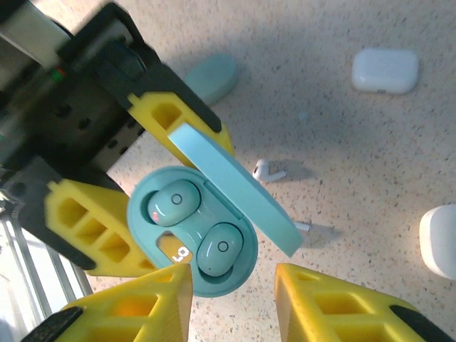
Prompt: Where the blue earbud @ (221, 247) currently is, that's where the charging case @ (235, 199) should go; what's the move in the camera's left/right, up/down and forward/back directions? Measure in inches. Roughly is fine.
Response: 0 inches to the left, 1 inch down and 1 inch forward

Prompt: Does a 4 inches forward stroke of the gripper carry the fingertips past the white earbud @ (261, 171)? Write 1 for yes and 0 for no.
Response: 0

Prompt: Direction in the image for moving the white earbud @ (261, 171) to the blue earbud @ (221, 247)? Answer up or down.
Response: Down

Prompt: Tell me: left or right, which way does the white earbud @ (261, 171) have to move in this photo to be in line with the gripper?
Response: Left

